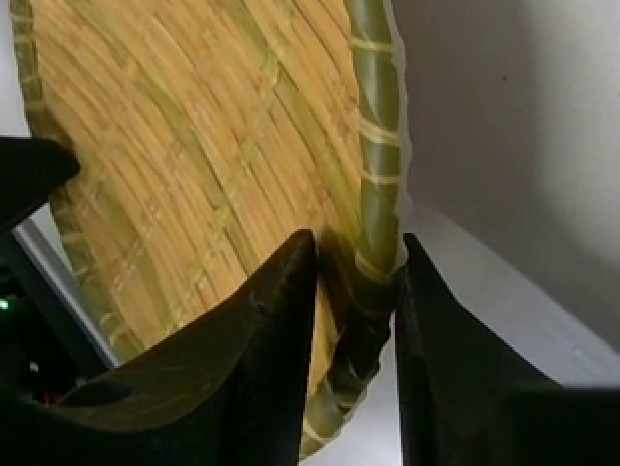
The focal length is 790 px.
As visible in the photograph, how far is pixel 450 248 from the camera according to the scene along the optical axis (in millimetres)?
160

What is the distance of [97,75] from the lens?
0.217 metres

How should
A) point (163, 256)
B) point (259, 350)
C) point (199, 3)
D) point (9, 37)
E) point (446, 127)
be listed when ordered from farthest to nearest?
point (9, 37) → point (163, 256) → point (199, 3) → point (446, 127) → point (259, 350)

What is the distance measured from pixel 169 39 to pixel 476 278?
90 mm

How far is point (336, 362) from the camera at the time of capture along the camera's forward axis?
134mm

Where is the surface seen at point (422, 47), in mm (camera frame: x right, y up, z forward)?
(21, 35, 145)

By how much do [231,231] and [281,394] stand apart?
0.292ft

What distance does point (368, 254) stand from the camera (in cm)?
12.1

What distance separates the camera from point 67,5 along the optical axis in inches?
8.59

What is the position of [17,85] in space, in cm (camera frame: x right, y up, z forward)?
(-12.1, 6.2, 33.4)

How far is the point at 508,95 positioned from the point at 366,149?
33 mm

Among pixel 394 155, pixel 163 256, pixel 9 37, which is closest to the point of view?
pixel 394 155

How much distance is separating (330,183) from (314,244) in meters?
0.012

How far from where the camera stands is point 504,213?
0.474 ft

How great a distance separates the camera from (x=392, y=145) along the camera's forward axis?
116mm

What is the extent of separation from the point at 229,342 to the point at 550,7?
0.073 meters

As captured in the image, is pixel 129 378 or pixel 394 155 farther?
pixel 394 155

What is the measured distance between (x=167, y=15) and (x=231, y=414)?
0.132 meters

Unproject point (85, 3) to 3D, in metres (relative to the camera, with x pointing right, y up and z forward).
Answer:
(-0.060, 0.061, 0.211)

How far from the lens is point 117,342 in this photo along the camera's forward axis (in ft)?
0.787

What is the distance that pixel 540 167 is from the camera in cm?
13.4

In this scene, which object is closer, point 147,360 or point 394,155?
point 147,360

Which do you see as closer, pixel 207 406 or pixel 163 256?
pixel 207 406
